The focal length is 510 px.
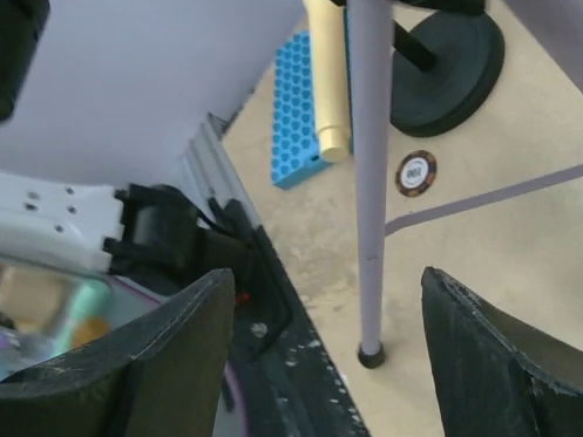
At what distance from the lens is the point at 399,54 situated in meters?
0.441

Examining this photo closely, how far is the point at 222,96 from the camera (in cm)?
73.7

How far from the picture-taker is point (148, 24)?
649 mm

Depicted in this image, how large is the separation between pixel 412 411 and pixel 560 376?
0.979 feet

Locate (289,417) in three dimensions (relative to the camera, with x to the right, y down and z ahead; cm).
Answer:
(-0.1, 16.5, 42.3)

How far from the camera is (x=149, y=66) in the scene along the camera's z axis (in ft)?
2.232

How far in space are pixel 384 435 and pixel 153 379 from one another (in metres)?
0.310

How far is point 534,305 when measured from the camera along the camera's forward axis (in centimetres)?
30.0

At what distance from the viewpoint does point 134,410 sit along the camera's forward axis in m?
0.078

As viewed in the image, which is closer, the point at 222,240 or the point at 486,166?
the point at 486,166

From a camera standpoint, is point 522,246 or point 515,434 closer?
point 515,434

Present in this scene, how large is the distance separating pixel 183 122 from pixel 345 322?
0.443 metres

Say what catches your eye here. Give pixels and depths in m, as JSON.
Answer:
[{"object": "cream microphone", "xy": [326, 70], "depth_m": 0.464}]

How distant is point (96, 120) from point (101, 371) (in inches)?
26.96

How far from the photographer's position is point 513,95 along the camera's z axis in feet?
1.182

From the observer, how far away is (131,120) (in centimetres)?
71.8

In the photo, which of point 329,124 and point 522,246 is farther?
point 329,124

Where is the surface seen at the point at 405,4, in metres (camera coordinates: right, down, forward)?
(0.027, -0.050, 0.117)
